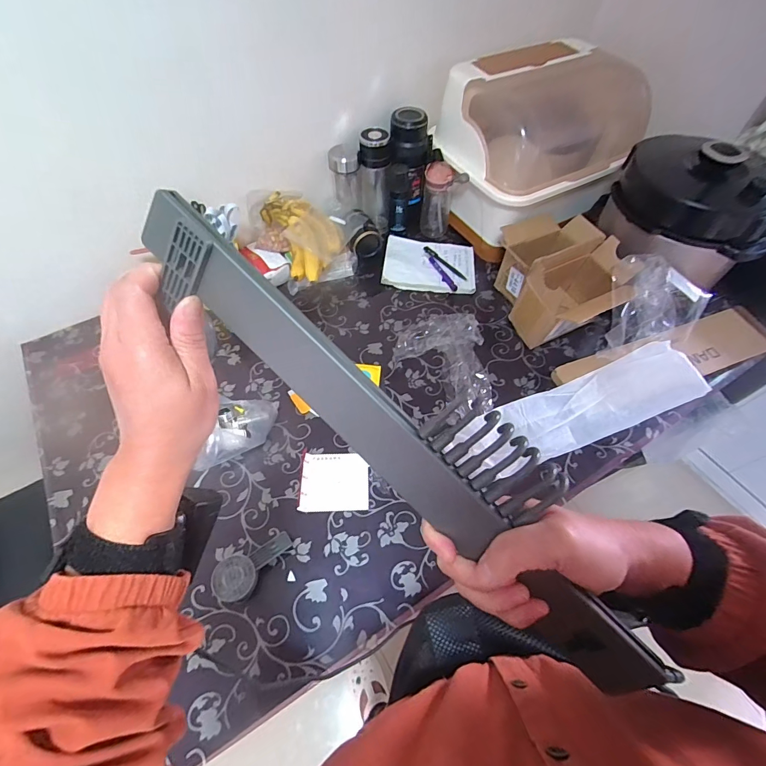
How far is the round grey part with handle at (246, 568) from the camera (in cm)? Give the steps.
Opposite edges: (212, 594), (292, 541)
Real size ≈ 13.9 cm
Size in pixels = sqrt((292 - 212)^2 + (594 - 541)^2) = 96 px
Focal length ≈ 390 px
Depth = focal length * real size / size in pixels = 390 * 13.9 / 96 = 56.5 cm
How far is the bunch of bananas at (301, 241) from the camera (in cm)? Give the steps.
Opposite edges: (272, 193), (319, 280)
Real size ≈ 21.0 cm
Size in pixels = sqrt((319 - 272)^2 + (280 - 193)^2) = 99 px
Depth = focal length * real size / size in pixels = 390 * 21.0 / 99 = 82.7 cm
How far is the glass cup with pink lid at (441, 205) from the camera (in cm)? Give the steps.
Opposite edges: (451, 166), (421, 235)
Real size ≈ 17.7 cm
Size in pixels = sqrt((451 - 421)^2 + (235 - 166)^2) = 75 px
Depth = focal length * real size / size in pixels = 390 * 17.7 / 75 = 92.0 cm
